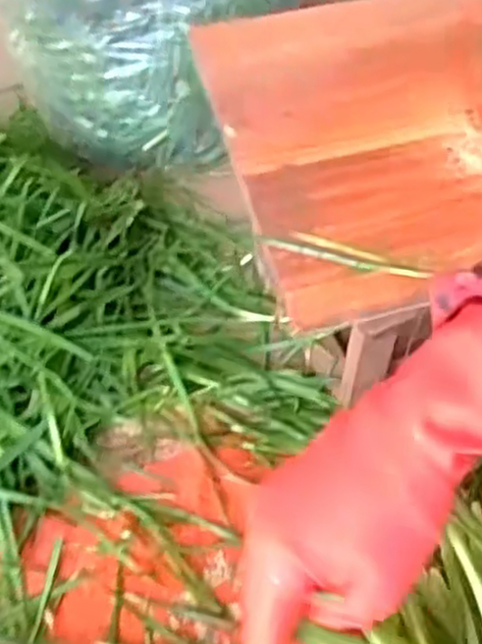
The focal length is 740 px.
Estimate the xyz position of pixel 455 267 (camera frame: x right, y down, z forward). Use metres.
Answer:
(0.182, -0.046, 0.609)

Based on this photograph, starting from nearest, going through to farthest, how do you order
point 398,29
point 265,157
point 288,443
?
1. point 265,157
2. point 398,29
3. point 288,443

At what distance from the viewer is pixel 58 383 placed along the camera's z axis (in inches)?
32.47

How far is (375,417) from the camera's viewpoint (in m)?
0.289

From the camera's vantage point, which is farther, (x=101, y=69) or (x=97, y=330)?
(x=101, y=69)

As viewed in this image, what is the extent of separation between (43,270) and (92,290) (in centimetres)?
6.4

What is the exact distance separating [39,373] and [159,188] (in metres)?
0.402

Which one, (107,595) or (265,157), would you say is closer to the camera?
(265,157)

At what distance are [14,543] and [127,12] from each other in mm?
638

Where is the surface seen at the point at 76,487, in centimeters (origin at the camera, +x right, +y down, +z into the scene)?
(-17.3, 17.7, 81.4)

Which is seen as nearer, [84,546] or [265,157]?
[265,157]

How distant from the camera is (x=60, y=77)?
3.300ft

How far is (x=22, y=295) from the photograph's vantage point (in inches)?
32.51

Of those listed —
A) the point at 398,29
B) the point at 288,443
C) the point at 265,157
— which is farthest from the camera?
the point at 288,443

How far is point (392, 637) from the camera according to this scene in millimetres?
288

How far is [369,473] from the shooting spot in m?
0.268

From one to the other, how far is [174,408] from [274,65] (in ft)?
1.303

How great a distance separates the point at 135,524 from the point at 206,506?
0.076m

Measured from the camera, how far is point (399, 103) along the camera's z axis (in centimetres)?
71.1

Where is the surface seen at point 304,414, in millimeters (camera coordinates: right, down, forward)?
(75, 107, 850)

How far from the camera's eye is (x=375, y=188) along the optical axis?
0.661 meters

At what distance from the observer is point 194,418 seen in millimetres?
864

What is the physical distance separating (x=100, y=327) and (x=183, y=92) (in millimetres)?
351
